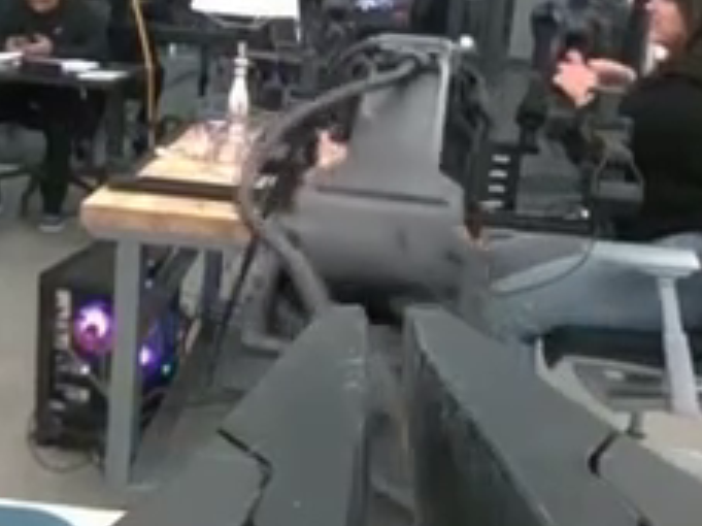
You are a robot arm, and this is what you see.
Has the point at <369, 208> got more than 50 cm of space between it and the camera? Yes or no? No
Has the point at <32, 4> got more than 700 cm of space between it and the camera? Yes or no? No
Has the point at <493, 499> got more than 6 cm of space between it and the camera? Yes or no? Yes
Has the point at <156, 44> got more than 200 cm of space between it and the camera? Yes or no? Yes
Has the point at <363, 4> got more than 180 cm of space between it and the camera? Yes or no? Yes
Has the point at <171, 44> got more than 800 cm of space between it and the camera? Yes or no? No
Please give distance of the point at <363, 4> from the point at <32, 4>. 161 cm
